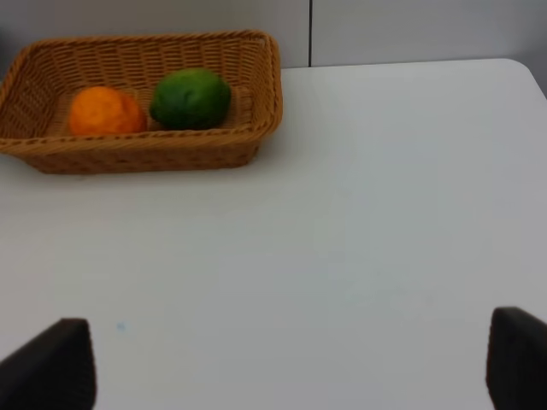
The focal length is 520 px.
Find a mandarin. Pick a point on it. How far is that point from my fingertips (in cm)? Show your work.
Where the fingertips would meet: at (286, 336), depth ≈ 12.0 cm
Mandarin: at (105, 112), depth ≈ 50.6 cm
Forward = object depth - fingertip depth = 50.6 - 12.0 = 38.6 cm
Right of the fingertips ≈ -16.6 cm
Down from the fingertips ≈ -12.1 cm
Total distance = √(forward² + right² + down²) = √(38.6² + (-16.6)² + (-12.1)²) = 43.7 cm
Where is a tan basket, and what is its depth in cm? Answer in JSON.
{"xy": [128, 156], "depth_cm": 52.0}
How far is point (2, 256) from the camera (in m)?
0.482
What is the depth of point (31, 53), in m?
0.606
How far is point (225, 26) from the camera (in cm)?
64.4
